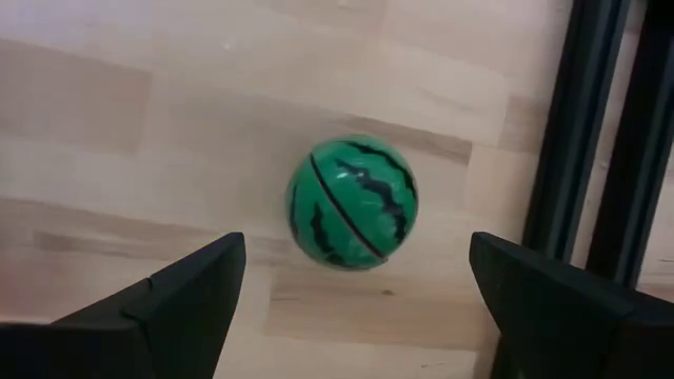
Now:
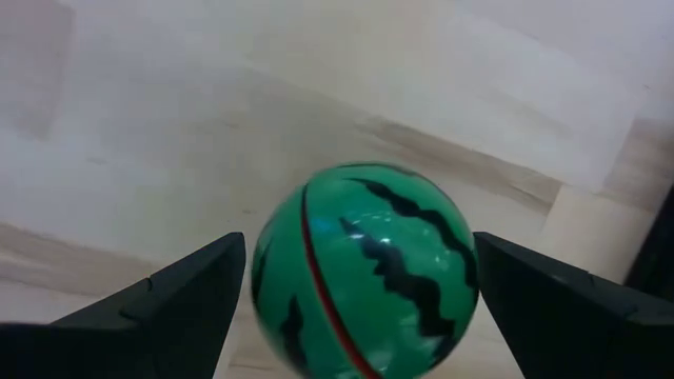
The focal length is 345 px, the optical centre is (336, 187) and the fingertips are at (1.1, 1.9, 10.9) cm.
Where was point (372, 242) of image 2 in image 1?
[355, 169]
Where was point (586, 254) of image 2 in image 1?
[498, 188]
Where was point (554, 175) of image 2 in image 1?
[466, 138]
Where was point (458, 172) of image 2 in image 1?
[405, 142]
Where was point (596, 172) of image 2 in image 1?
[492, 132]
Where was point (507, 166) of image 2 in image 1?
[435, 136]
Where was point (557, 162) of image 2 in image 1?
[465, 129]
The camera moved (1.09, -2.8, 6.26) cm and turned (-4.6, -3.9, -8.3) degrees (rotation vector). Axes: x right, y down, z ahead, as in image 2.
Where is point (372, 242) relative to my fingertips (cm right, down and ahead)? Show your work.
In image 1: (355, 169)
Lens distortion: small
Without the rotation = (355, 169) rotated by (4.6, 3.9, 8.3) degrees = (383, 146)
Parallax in y = 146 - 242 = -96 px
Pixels from centre = 146 - 187 = -41 px
Depth = (focal length × move down - pixels from centre × move ahead) / parallax = (345 × (-2.8) - (-41) × 6.26) / (-96) = (-966 - (-256.66)) / (-96) = -709.34 / (-96) = 7.4 cm
Right of the camera = (x - centre x) × depth / focal length = (372 - 336) × 7.4 / 345 = 0.8 cm
Down from the camera = (y - centre y) × depth / focal length = (242 - 187) × 7.4 / 345 = 1.2 cm
Offset = (right, down, depth) - fingertips = (0.8, 1.2, 7.4) - (1.1, 1.9, 10.9) = (-0.3, -0.7, -3.5) cm
Between the fingers? no
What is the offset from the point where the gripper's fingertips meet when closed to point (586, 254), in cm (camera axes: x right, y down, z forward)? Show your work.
In image 1: (498, 188)
Lens distortion: small
Without the rotation = (498, 188) rotated by (4.6, 3.9, 8.3) degrees = (528, 186)
Parallax in y = 186 - 254 = -68 px
Pixels from centre = 186 - 187 = -1 px
Depth = (focal length × move down - pixels from centre × move ahead) / parallax = (345 × (-2.8) - (-1) × 6.26) / (-68) = (-966 - (-6.26)) / (-68) = -959.74 / (-68) = 14.1 cm
Right of the camera ≈ 10.4 cm
Down from the camera ≈ 2.8 cm
Offset = (right, down, depth) - fingertips = (10.4, 2.8, 14.1) - (1.1, 1.9, 10.9) = (9.3, 0.9, 3.2) cm
Between the fingers? no
